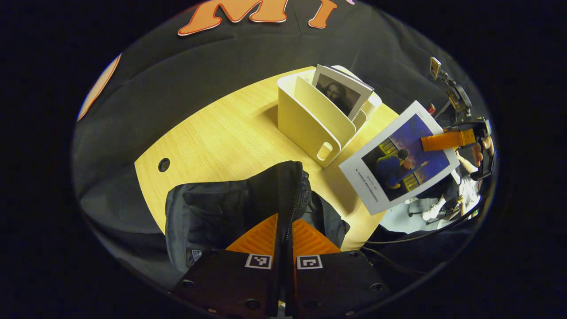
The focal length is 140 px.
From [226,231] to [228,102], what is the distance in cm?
54.1

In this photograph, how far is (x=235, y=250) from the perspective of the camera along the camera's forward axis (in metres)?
0.07

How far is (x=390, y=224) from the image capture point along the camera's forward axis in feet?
3.18

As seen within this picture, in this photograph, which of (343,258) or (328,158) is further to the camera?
(328,158)

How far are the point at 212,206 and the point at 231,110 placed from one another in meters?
0.41

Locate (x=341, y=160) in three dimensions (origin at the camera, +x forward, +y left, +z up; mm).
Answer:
(437, -193, 9)

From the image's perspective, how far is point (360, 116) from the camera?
36.7 cm

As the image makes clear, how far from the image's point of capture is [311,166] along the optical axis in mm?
421

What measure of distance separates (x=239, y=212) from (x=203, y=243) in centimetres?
14.1

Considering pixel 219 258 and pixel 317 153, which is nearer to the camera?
pixel 219 258

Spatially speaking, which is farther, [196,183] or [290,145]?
[290,145]

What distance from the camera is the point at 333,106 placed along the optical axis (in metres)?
0.32

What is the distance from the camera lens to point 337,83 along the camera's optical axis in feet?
0.97

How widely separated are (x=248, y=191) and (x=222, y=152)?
0.18 meters

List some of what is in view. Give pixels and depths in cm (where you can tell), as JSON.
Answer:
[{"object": "cream bookshelf", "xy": [316, 119], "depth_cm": 29.6}, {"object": "seated person", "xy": [460, 186]}, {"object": "black schoolbag", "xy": [230, 208], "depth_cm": 31.1}, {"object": "wooden table", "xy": [221, 133], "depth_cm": 45.5}]

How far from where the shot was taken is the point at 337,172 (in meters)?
0.42

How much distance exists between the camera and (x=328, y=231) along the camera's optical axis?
11.27 inches

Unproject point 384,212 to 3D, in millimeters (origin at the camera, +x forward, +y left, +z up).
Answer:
(358, -342, -190)
